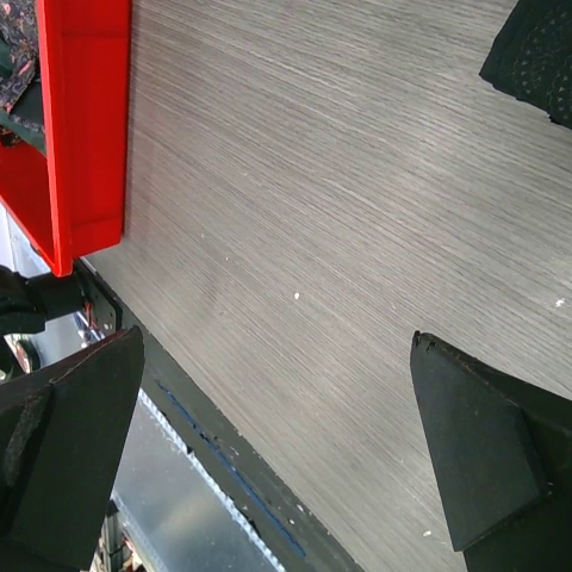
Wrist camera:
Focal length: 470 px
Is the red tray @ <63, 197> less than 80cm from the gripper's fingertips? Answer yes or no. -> yes
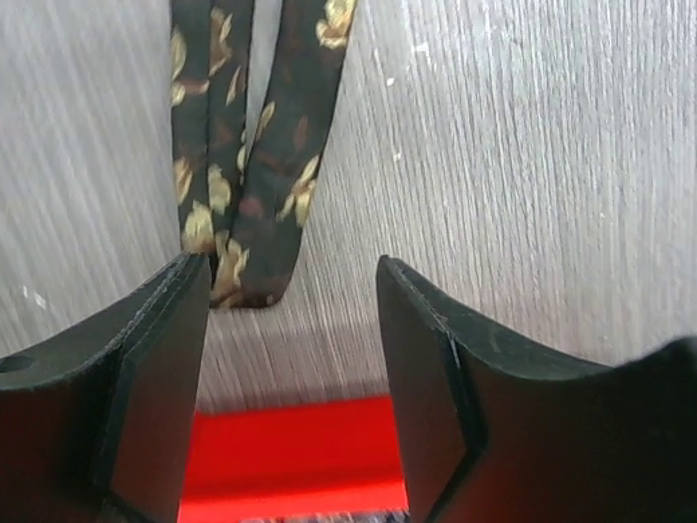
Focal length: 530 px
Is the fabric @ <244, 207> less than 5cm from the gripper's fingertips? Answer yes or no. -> no
